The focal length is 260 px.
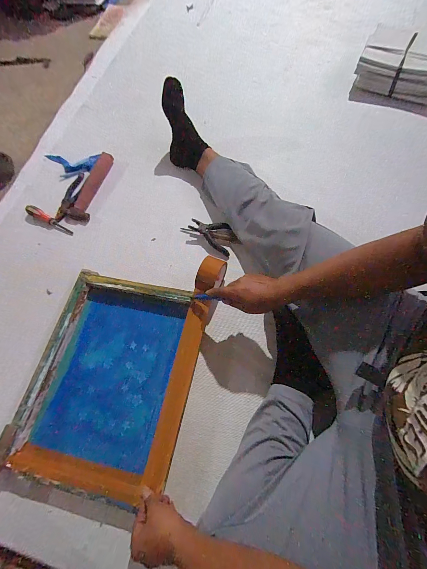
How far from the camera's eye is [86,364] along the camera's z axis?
2.009 ft

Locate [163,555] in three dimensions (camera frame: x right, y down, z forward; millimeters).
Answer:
(-79, 429, 404)

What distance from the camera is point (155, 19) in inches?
48.31

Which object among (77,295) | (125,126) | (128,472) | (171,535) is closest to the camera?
(171,535)

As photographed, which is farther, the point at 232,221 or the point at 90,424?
the point at 232,221

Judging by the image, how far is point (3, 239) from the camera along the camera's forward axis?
71.4 cm

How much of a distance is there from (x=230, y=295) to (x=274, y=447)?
0.947 ft

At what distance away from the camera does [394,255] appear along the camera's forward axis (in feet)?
1.364

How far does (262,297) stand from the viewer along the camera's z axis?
0.513 meters

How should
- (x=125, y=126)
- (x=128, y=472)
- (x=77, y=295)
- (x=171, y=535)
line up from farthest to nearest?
(x=125, y=126) → (x=77, y=295) → (x=128, y=472) → (x=171, y=535)

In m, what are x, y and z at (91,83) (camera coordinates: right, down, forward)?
(-0.486, -0.802, 1.022)

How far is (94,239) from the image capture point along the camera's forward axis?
2.512ft

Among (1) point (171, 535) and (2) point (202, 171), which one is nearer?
(1) point (171, 535)

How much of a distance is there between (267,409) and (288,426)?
48 millimetres

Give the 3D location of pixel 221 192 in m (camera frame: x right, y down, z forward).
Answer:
(0.023, -0.261, 0.727)

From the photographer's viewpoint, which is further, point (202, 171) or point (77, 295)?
point (202, 171)

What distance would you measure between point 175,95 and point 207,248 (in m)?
0.437

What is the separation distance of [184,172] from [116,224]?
27.1cm

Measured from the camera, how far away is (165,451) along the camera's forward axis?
1.746ft

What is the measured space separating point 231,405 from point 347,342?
0.284 m

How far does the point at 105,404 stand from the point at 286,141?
0.885 metres

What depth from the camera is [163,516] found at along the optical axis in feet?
1.471

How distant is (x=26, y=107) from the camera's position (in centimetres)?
104.2
